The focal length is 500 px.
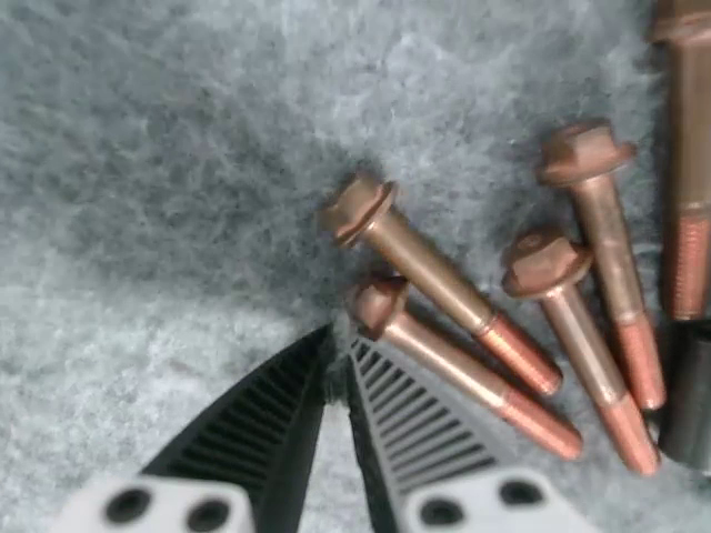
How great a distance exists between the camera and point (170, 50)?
0.364ft

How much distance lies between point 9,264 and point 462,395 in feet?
0.388

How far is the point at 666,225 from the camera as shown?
0.116 metres

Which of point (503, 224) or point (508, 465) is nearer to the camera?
point (508, 465)

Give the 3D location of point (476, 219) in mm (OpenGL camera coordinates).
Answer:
(28, 11, -118)

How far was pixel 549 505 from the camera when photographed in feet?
0.236

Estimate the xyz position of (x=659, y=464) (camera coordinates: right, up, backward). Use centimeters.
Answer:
(8.0, -5.3, -13.3)

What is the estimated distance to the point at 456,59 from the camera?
0.362ft

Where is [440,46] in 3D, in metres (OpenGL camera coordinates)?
(0.018, 0.048, -0.110)

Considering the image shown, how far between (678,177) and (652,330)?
0.119 ft

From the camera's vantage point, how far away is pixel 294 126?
11.4 centimetres

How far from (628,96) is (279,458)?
0.105 metres

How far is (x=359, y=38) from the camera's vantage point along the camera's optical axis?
109 millimetres

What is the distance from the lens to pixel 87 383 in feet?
0.429

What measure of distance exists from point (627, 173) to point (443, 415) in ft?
0.230

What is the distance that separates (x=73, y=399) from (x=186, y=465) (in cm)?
6.6

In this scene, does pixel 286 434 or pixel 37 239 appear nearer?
pixel 286 434

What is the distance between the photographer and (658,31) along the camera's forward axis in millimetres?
104

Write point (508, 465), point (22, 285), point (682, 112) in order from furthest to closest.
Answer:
1. point (22, 285)
2. point (682, 112)
3. point (508, 465)

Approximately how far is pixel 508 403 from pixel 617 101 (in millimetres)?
75

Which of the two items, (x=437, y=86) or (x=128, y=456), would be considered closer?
(x=437, y=86)

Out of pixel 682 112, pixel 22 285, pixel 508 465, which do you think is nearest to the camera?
pixel 508 465

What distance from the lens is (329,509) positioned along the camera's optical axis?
0.140 metres
